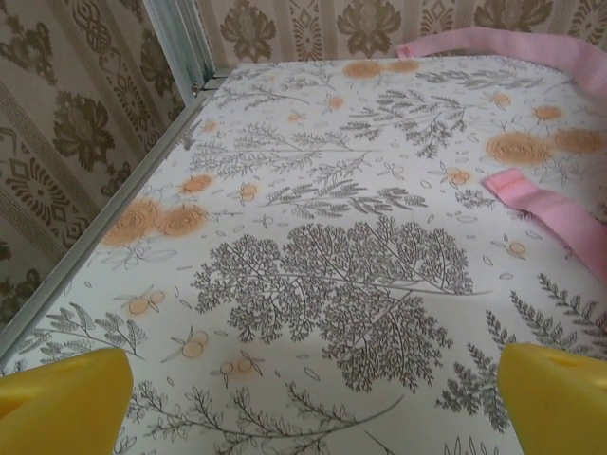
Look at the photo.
Query: distance camera the pink strap at column 545, row 213
Result: 217 mm.
Query: Is pixel column 26, row 298 further back in the scene than pixel column 100, row 191?
Result: No.
Query: Checking: how far is pixel column 239, row 89 from my camera right now?
Result: 385 mm.
Query: Distance of the pink strap at column 545, row 213 relative to pixel column 106, row 130?
Result: 376 mm.
Query: What distance is pixel column 393, row 93 from the camera at?
Result: 336 mm.
Query: Distance of pixel column 106, row 130 from the lens?
Result: 359 mm.
Query: Which has the lower depth value, pixel column 401, row 362 or pixel column 133, row 74?
Result: Pixel column 401, row 362.
Query: How far do you reckon pixel column 133, row 74 is from pixel column 239, row 89?
Result: 114 mm.
